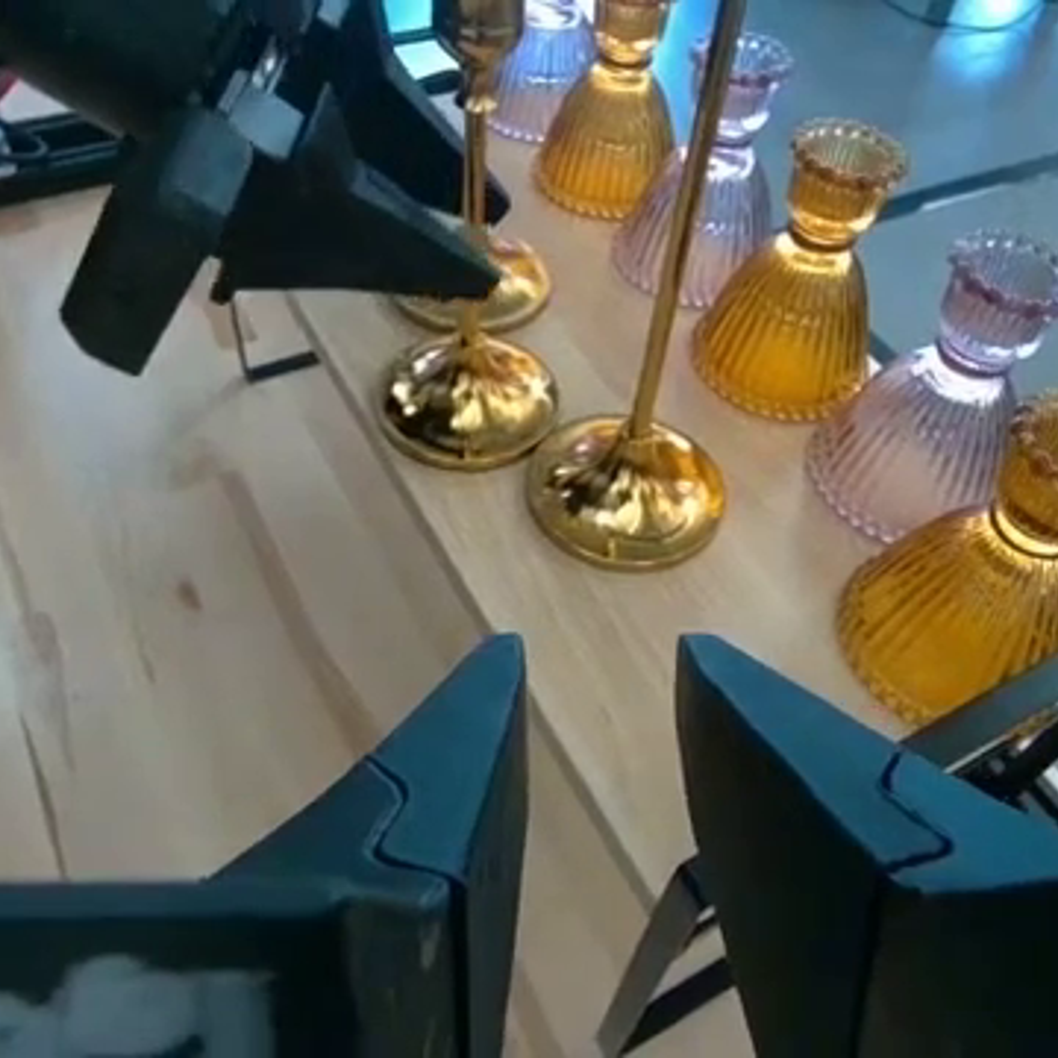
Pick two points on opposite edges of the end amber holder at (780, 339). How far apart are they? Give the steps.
Physical size ≈ 10.1 cm
Opposite edges: (752, 409), (891, 140)
Apparent size = √((891 - 752)² + (409 - 140)²) = 303 px
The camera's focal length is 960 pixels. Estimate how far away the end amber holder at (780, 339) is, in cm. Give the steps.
Distance = focal length · physical size / apparent size = 960 · 10.1 / 303 = 32.0 cm
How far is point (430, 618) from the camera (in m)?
0.462
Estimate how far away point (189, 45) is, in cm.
22.3
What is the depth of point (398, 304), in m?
0.378
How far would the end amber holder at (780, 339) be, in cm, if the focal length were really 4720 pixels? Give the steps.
Distance = focal length · physical size / apparent size = 4720 · 10.1 / 303 = 157.3 cm
